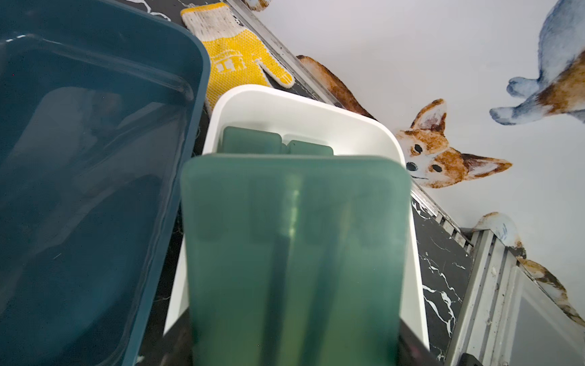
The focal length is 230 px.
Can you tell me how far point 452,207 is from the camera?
43.6 cm

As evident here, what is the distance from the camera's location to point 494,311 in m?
0.36

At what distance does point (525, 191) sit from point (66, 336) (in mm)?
577

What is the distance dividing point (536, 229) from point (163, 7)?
66.3 cm

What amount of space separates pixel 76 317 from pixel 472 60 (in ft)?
1.64

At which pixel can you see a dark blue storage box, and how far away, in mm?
(78, 161), 234 mm

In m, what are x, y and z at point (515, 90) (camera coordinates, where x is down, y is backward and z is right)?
(-0.106, -0.280, 0.273)

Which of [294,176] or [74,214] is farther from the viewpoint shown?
[74,214]

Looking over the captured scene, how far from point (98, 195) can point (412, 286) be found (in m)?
0.35

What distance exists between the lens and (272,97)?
259 mm

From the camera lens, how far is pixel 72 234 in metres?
0.21

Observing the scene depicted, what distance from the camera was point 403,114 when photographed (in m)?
0.38

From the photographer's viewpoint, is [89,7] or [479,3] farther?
[479,3]

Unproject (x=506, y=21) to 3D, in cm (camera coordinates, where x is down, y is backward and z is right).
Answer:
(-16.5, -24.9, 23.4)

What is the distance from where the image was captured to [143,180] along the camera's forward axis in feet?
0.82

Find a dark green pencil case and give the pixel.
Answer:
(295,265)

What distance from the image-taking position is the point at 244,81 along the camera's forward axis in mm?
332

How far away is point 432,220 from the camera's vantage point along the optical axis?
381 millimetres

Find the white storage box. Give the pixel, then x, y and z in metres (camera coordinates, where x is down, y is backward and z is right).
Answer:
(288,97), at (-0.093, -0.263, -0.005)

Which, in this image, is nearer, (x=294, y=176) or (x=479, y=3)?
(x=294, y=176)
